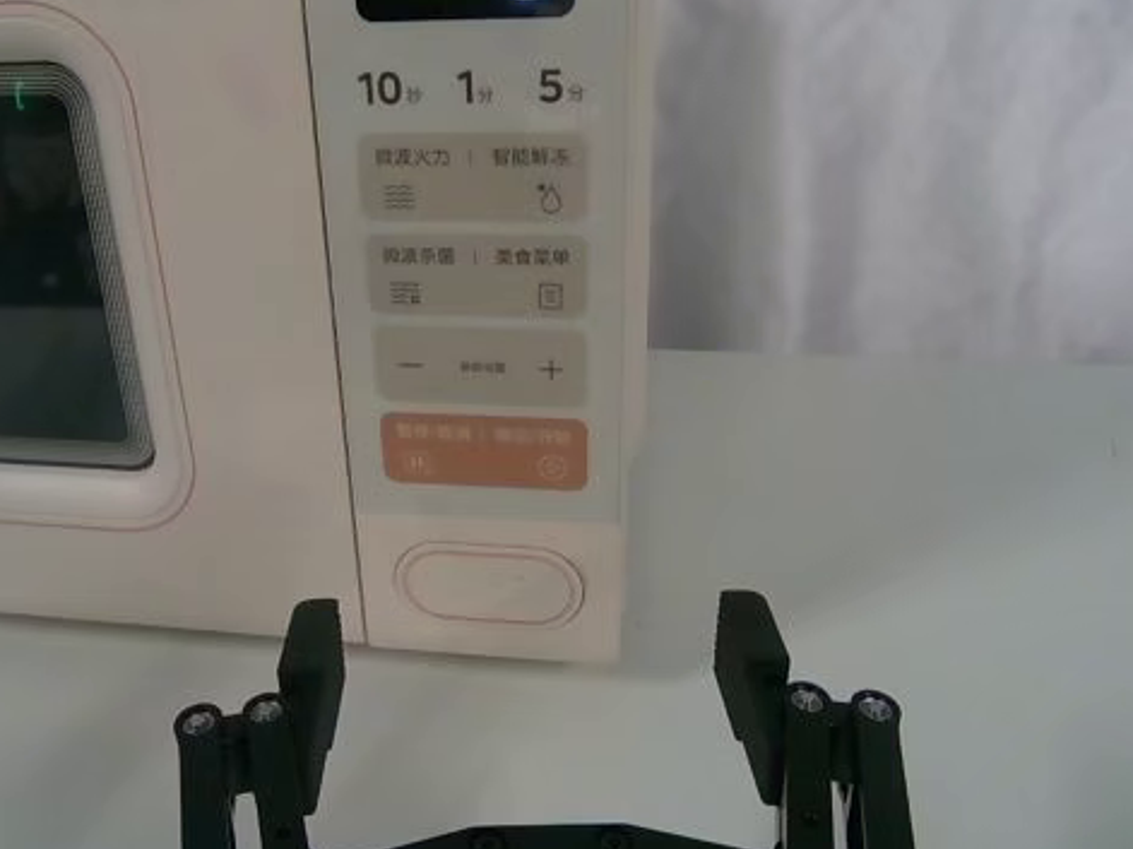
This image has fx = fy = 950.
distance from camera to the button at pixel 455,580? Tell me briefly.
The camera is separated from the button at pixel 455,580 by 290 millimetres.

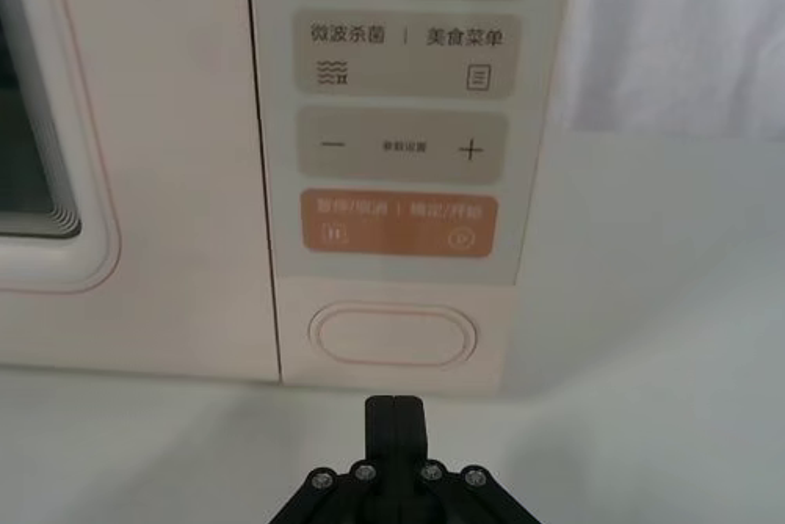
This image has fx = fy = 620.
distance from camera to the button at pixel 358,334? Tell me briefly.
The camera is separated from the button at pixel 358,334 by 215 millimetres.

